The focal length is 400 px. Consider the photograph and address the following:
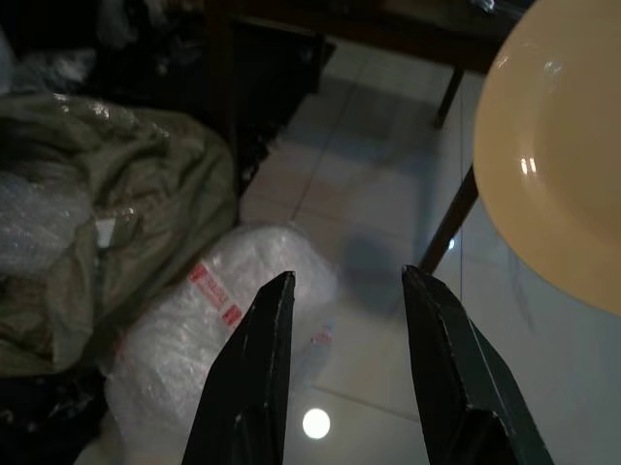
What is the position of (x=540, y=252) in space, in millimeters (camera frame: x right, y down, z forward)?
(164, 15, 290)

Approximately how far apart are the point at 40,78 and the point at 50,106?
67.1 cm

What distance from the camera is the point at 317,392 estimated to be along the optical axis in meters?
0.88

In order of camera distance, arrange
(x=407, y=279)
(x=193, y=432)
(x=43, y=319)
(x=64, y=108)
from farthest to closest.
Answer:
(x=64, y=108) > (x=43, y=319) > (x=407, y=279) > (x=193, y=432)

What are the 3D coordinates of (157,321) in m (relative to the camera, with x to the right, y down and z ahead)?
(-0.270, 0.152, 0.676)

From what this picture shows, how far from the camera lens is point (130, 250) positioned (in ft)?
1.94

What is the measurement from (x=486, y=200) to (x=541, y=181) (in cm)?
4.1

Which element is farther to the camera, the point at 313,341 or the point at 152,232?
the point at 313,341

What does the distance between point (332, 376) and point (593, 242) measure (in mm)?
722

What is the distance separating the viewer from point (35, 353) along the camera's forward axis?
0.52 m

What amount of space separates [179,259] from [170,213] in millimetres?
109

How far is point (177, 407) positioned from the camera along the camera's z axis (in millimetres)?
611

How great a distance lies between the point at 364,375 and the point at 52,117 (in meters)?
0.81

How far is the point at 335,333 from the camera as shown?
976 millimetres

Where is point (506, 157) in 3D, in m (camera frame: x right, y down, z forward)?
(0.146, -0.057, 0.304)

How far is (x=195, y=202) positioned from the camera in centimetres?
69.4

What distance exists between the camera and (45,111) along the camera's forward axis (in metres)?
0.68

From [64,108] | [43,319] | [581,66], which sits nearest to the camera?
[581,66]

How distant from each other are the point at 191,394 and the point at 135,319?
0.17 meters

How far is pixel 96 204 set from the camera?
2.127ft

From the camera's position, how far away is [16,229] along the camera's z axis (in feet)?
1.94

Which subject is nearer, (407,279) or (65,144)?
(407,279)

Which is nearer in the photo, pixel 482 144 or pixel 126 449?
pixel 482 144
